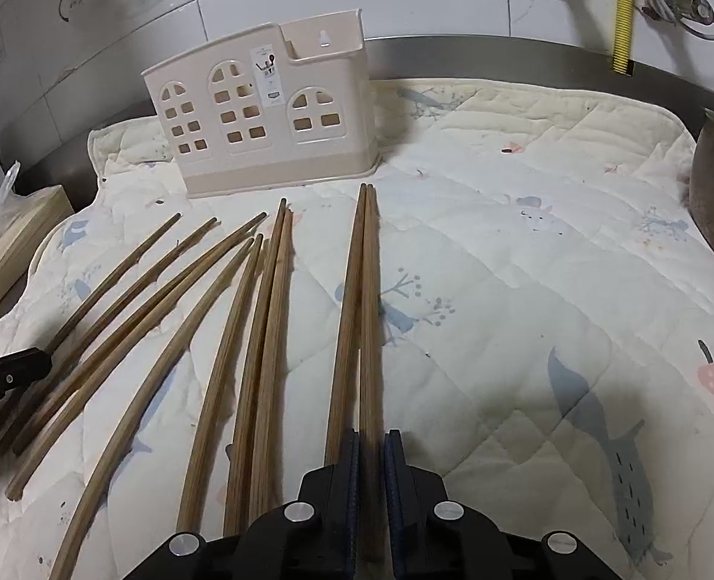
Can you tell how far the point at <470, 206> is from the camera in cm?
24.0 centimetres
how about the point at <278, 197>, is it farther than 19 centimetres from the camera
yep
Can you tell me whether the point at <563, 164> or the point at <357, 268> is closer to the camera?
the point at <357, 268>
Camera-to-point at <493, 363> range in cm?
14.0 centimetres
